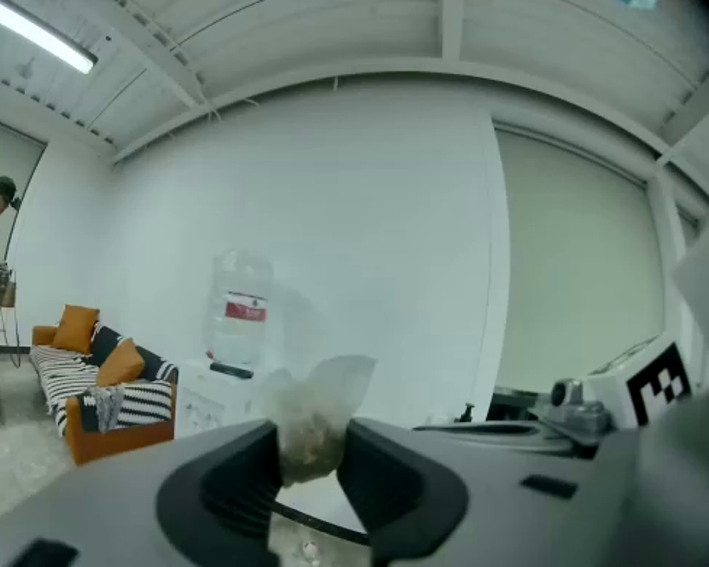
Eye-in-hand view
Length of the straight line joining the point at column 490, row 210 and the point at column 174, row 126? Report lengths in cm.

264.8

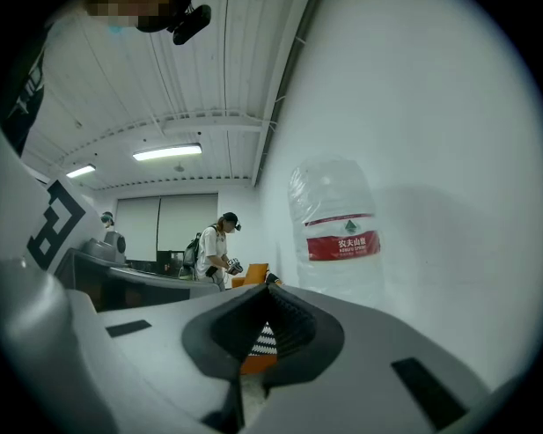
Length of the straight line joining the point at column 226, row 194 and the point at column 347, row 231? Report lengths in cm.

333.6

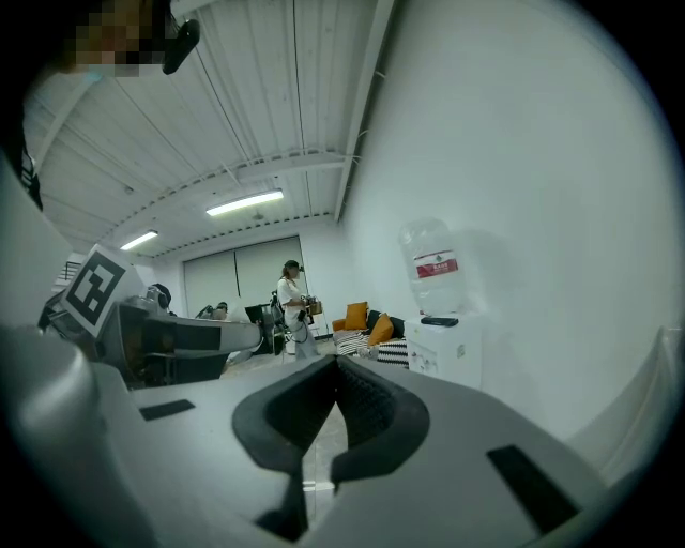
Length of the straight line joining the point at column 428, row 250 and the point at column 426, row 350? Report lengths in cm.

47.5

